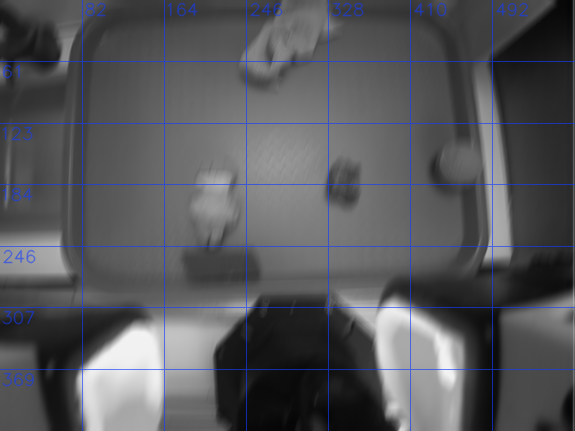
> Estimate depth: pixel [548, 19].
approximately 229 millimetres
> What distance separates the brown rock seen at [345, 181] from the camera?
approximately 270 millimetres
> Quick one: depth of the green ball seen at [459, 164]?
approximately 262 millimetres
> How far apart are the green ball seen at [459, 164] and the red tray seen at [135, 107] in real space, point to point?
approximately 316 millimetres
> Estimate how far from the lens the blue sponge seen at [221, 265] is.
approximately 272 millimetres
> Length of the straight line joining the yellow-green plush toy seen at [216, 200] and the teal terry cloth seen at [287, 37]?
approximately 178 millimetres
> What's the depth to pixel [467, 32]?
approximately 288 millimetres
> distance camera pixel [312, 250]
approximately 287 millimetres
